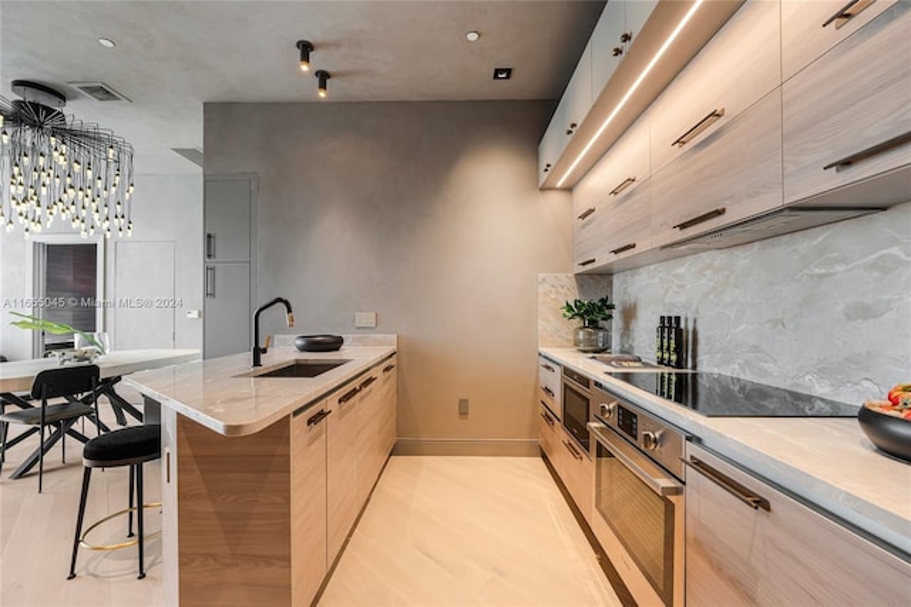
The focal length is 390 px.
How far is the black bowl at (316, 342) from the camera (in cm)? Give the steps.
Endpoints: (294, 343), (343, 343)
Physical span ~ 34.8 cm
Span in the image = 343 - 294 = 49 px
Depth = focal length * physical span / span in the image = 390 * 34.8 / 49 = 277.0 cm
